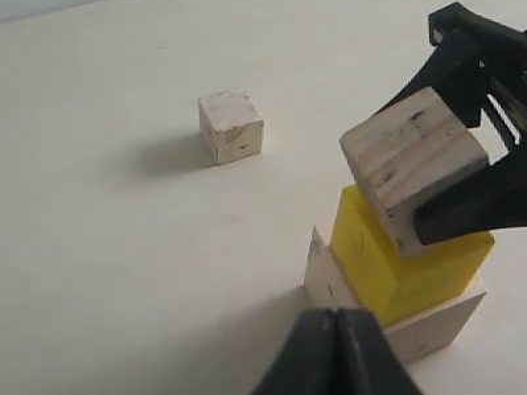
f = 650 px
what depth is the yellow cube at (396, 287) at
The camera is 0.321 m from the yellow cube at (396, 287).
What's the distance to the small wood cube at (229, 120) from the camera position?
It's about 0.492 m away.
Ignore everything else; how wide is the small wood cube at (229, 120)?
Just about 0.049 m.
